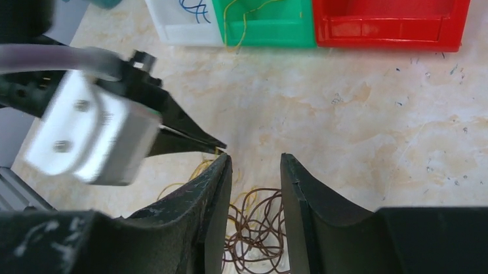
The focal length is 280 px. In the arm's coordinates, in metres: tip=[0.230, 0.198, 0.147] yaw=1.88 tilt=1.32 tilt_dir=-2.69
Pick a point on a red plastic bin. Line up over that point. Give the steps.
Red plastic bin: at (390, 3)
Where the gripper would land: (332, 194)
Offset right in the picture ≈ 0.082 m
Offset up in the picture ≈ 0.182 m
Picture right, in the arm's axes = (cos(yaw), sin(yaw)) = (cos(1.88), sin(1.88)) = (-0.304, 0.953)
Picture up, in the arm's axes = (-sin(yaw), cos(yaw)) = (-0.953, -0.304)
Move = offset right · picture right + offset up · picture up = 0.082 · (-0.304, 0.953) + 0.182 · (-0.953, -0.304) = (-0.198, 0.023) m
Target = tip + move = (0.230, 0.198) + (-0.198, 0.023) = (0.032, 0.221) m
Length of the move = √((-0.198)² + 0.023²) = 0.199 m
Already lined up (within 0.02 m)? 0.199 ≥ 0.02, so no
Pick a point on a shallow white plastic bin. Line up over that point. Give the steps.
Shallow white plastic bin: at (182, 31)
Where the gripper would land: (332, 194)
Offset right in the picture ≈ -0.168 m
Offset up in the picture ≈ 0.218 m
Picture right, in the arm's axes = (cos(yaw), sin(yaw)) = (cos(1.88), sin(1.88)) = (-0.304, 0.953)
Picture up, in the arm's axes = (-sin(yaw), cos(yaw)) = (-0.953, -0.304)
Move = offset right · picture right + offset up · picture up = -0.168 · (-0.304, 0.953) + 0.218 · (-0.953, -0.304) = (-0.157, -0.226) m
Target = tip + move = (0.230, 0.198) + (-0.157, -0.226) = (0.073, -0.028) m
Length of the move = √((-0.157)² + (-0.226)²) = 0.275 m
Already lined up (within 0.02 m)? 0.275 ≥ 0.02, so no
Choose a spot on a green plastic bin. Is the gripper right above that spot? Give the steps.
Green plastic bin: at (281, 27)
Where the gripper would land: (332, 194)
Offset right in the picture ≈ -0.023 m
Offset up in the picture ≈ 0.163 m
Picture right, in the arm's axes = (cos(yaw), sin(yaw)) = (cos(1.88), sin(1.88)) = (-0.304, 0.953)
Picture up, in the arm's axes = (-sin(yaw), cos(yaw)) = (-0.953, -0.304)
Move = offset right · picture right + offset up · picture up = -0.023 · (-0.304, 0.953) + 0.163 · (-0.953, -0.304) = (-0.148, -0.071) m
Target = tip + move = (0.230, 0.198) + (-0.148, -0.071) = (0.082, 0.127) m
Length of the move = √((-0.148)² + (-0.071)²) = 0.164 m
Lined up (within 0.02 m)? 0.164 ≥ 0.02, so no
